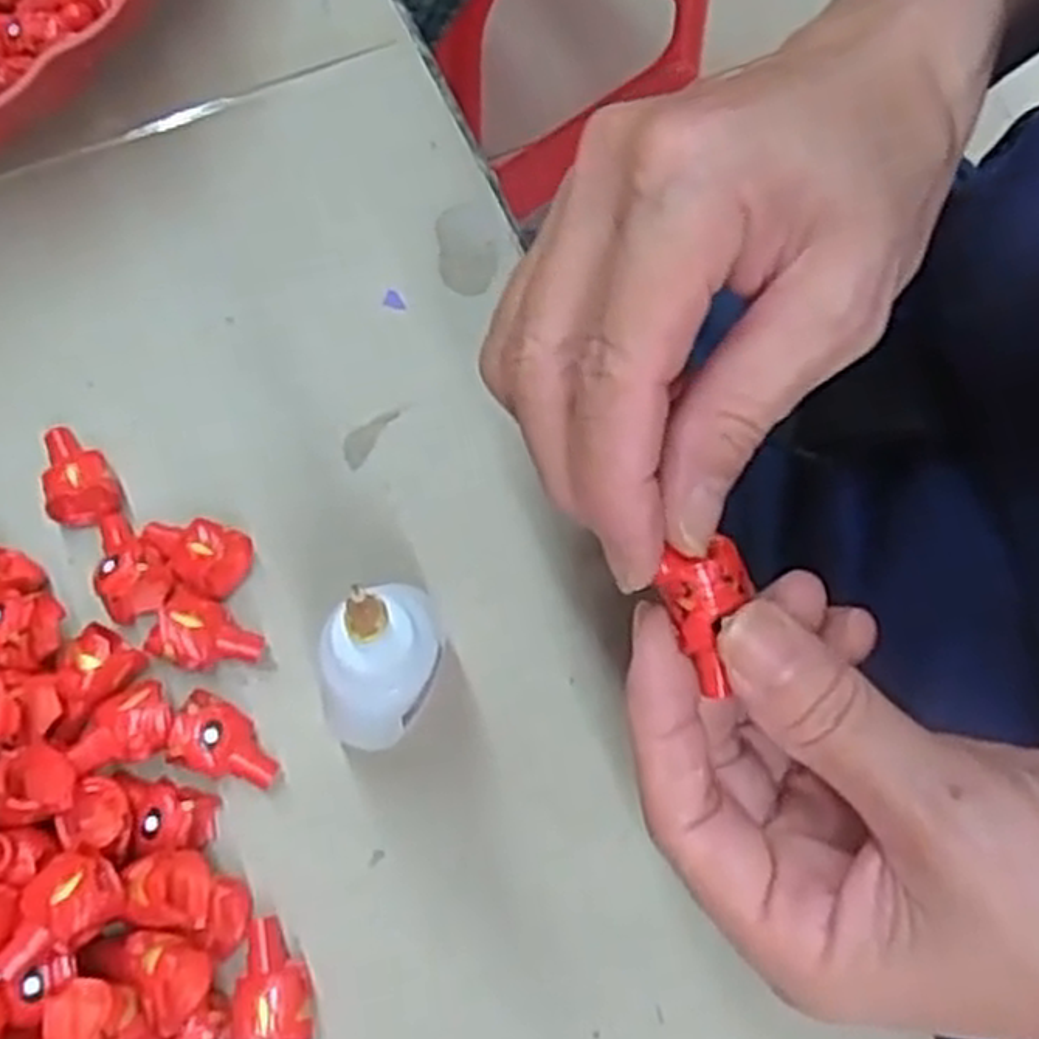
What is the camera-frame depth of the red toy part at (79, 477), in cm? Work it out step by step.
Edges: (67, 427), (67, 527)
Actual span across the view ≈ 2.5 cm
Span in pixels = 527 − 427 = 100 px
Focal length ≈ 1130 px
Depth = focal length × actual span ÷ span in pixels = 1130 × 2.5 ÷ 100 = 28.2 cm
